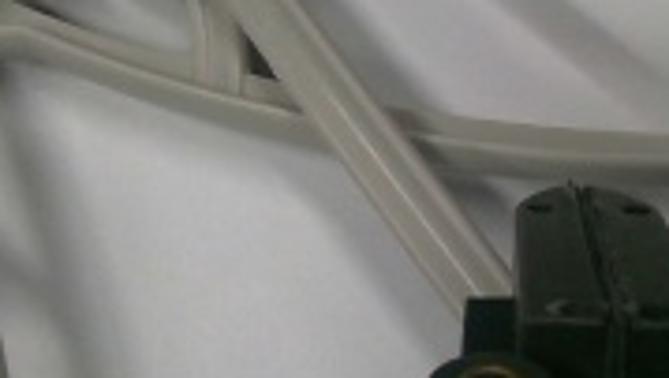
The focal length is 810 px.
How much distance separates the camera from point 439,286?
13.1cm

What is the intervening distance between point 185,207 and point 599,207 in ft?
0.270

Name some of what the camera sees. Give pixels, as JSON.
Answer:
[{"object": "gripped hanger", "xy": [327, 125]}]

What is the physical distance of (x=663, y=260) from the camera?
81 millimetres

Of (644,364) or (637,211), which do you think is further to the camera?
(637,211)

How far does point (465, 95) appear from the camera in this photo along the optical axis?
0.147 metres

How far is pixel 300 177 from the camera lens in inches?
5.90

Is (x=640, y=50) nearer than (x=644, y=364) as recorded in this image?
No

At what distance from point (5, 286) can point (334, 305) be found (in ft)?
0.197

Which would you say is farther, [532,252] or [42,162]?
[42,162]

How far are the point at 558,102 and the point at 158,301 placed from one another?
0.078m

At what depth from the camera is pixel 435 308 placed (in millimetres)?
135

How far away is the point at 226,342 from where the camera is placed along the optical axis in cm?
14.3

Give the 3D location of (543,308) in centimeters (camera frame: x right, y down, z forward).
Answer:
(2.0, 1.1, 7.5)

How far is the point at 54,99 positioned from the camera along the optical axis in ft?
0.555

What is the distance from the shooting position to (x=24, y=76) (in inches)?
6.80

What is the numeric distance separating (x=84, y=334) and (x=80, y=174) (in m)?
0.030

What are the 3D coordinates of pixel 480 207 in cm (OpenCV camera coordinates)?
(2.6, 0.3, 13.9)
